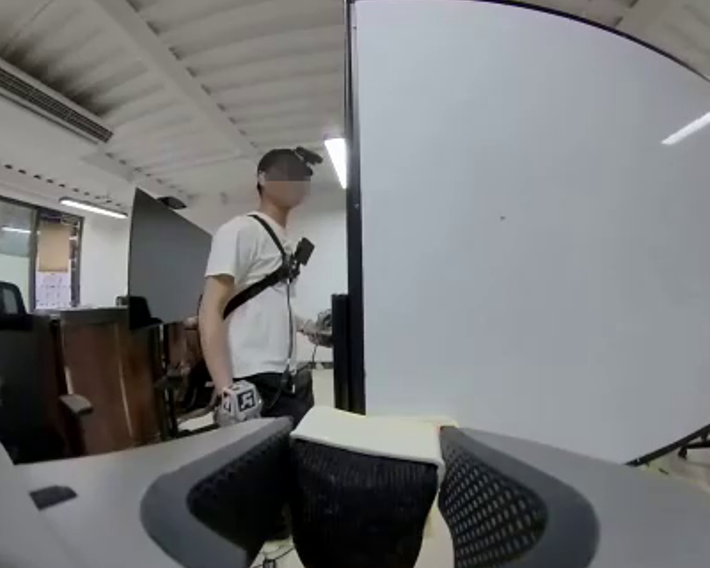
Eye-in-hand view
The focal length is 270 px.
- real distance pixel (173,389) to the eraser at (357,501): 194.3 cm
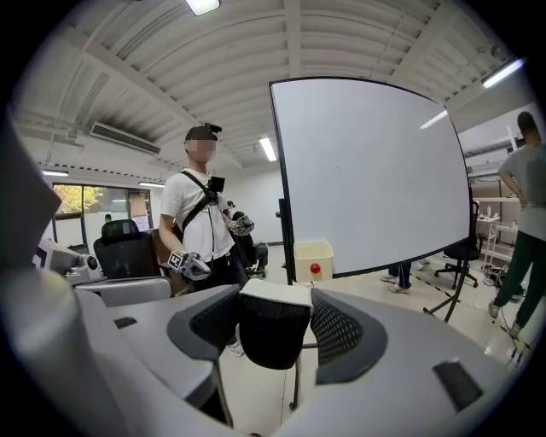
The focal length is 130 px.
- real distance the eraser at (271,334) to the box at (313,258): 31.4 cm
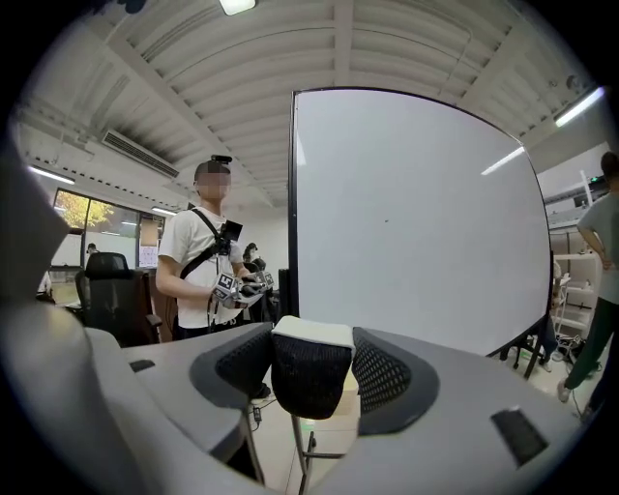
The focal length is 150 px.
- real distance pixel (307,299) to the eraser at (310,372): 23.0 cm
